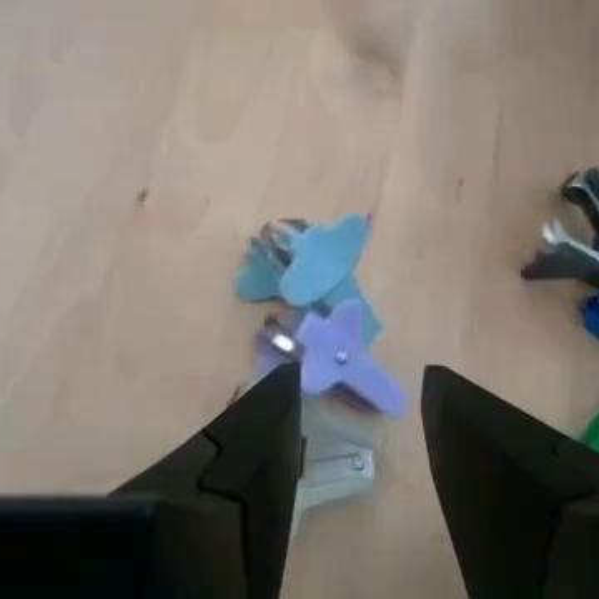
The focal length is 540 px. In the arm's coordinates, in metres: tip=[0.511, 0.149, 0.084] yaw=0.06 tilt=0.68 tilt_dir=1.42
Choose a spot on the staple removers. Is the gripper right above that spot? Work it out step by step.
Staple removers: at (320, 316)
Spot straight below the gripper: (310, 422)
Offset right in the picture ≈ -0.001 m
Offset up in the picture ≈ 0.029 m
Picture right, in the arm's axes = (cos(yaw), sin(yaw)) = (cos(0.06), sin(0.06)) = (0.998, 0.060)
Picture up, in the arm's axes = (-sin(yaw), cos(yaw)) = (-0.060, 0.998)
Move = offset right * picture right + offset up * picture up = -0.001 * (0.998, 0.060) + 0.029 * (-0.060, 0.998) = (-0.003, 0.029) m
Target = tip + move = (0.511, 0.149) + (-0.003, 0.029) = (0.508, 0.178) m
Distance to move = sqrt((-0.003)^2 + 0.029^2) = 0.029 m
Lined up (within 0.02 m)? 0.029 >= 0.02, so no
